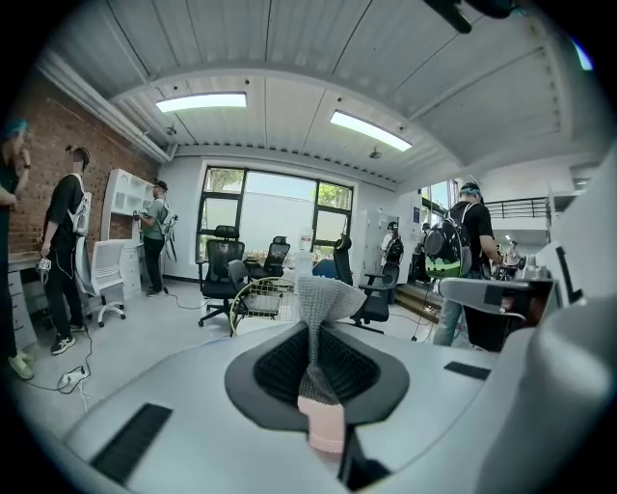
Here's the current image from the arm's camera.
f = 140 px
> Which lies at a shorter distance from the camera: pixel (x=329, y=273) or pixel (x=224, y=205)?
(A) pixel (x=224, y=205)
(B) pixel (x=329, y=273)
B
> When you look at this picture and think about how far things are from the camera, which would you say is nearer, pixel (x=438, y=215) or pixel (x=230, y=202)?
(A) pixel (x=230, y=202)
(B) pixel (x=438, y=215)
A
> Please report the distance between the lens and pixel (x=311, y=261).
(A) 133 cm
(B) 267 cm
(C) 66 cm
B
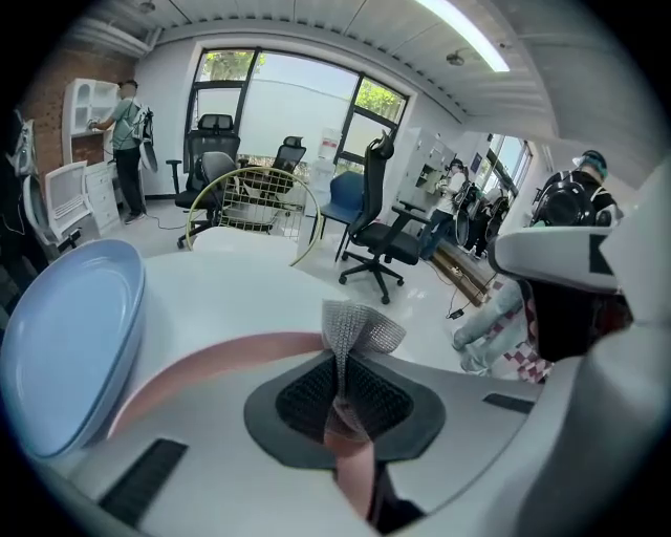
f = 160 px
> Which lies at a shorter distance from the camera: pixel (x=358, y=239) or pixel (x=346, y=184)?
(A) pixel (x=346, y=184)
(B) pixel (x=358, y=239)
B
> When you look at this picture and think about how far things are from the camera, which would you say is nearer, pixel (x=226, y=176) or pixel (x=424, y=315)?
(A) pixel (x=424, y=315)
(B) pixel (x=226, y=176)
B
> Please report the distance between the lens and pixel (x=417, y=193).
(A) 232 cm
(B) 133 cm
A
